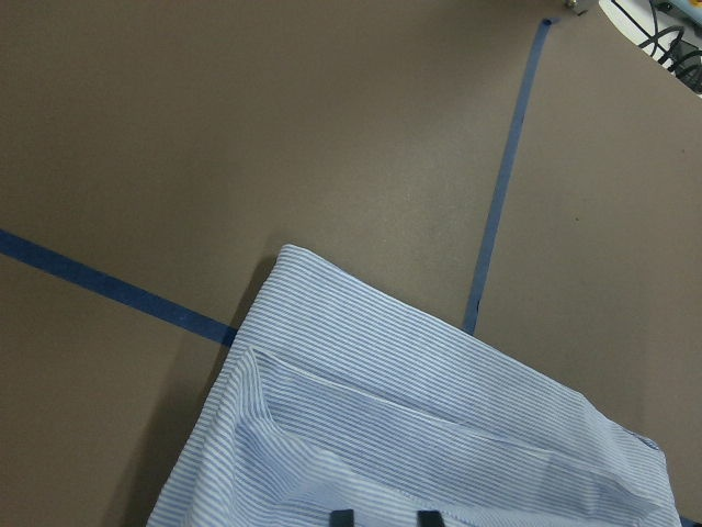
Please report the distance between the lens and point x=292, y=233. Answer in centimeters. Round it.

29

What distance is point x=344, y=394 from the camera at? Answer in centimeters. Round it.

27

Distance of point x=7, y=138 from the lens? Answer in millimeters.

241

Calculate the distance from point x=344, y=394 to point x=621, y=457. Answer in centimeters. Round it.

21

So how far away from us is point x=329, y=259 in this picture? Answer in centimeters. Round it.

30

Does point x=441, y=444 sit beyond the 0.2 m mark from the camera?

Yes

